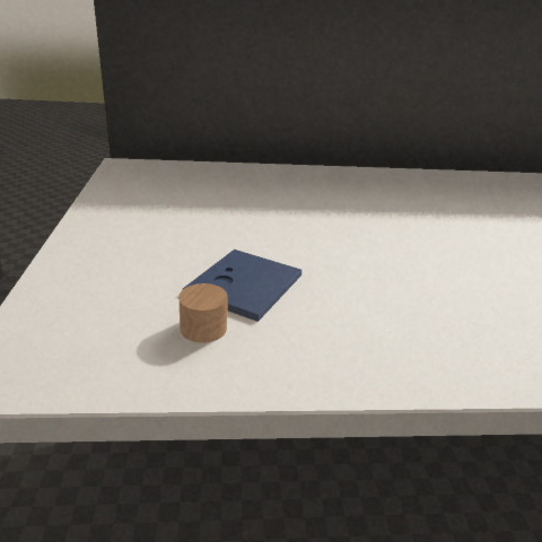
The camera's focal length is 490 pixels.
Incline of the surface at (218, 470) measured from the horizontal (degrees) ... 0 degrees
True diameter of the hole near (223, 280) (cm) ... 2.0 cm
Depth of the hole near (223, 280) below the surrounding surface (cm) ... 0.4 cm
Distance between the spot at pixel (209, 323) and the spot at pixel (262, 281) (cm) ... 10.7 cm
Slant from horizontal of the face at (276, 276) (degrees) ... 0 degrees
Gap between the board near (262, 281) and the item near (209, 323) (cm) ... 1.4 cm
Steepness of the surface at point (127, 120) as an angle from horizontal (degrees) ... 90 degrees
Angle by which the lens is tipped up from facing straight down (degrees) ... 60 degrees
